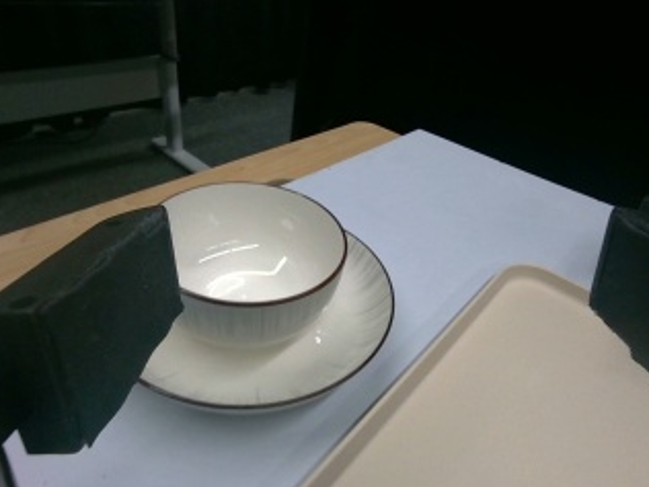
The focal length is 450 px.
### is there a saucer here
Yes or no?
Yes

### Locate a bowl with one point.
259,251

### Tell me the distance between the camera and point 171,348. Give it in centimeters. Answer in a sentence.
The camera is 26.5 cm from point 171,348.

